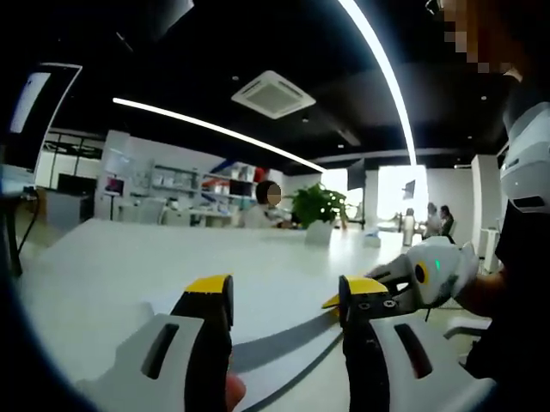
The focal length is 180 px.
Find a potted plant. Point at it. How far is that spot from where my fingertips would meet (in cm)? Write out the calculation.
Where the fingertips would meet: pixel (280, 271), depth ≈ 12.4 cm
Potted plant: pixel (318, 208), depth ≈ 92.5 cm
Ahead = object depth − fingertip depth = 92.5 − 12.4 = 80.1 cm
Right of the fingertips ≈ 17.9 cm
Down from the fingertips ≈ -1.3 cm
Total distance = √(ahead² + right² + down²) = √(80.1² + 17.9² + (-1.3)²) = 82.1 cm
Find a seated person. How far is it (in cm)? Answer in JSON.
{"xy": [268, 206], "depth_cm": 182.3}
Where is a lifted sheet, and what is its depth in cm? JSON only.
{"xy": [266, 305], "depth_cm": 24.7}
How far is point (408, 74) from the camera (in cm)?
162.1
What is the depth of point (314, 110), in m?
3.062
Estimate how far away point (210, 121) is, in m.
3.544
